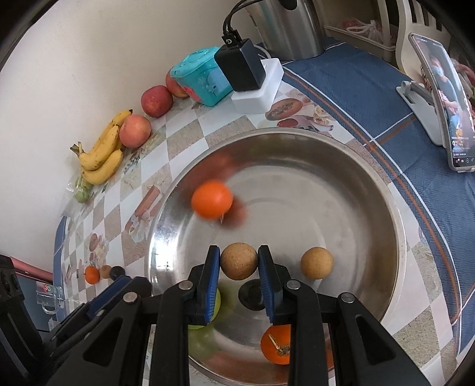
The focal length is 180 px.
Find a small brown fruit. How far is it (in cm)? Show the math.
Position in the image: (238, 262)
Edge pixels: (238, 242), (238, 280)
Span in the image = 280 - 242 = 38 px
True span ≈ 2.5 cm
Distance from the camera = focal length · true span / span in the image = 180 · 2.5 / 38 = 11.8 cm
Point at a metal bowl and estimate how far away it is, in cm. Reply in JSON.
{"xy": [304, 192], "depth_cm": 16.3}
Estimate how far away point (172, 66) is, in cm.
33.3
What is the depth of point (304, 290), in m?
0.072
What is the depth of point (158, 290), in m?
0.163
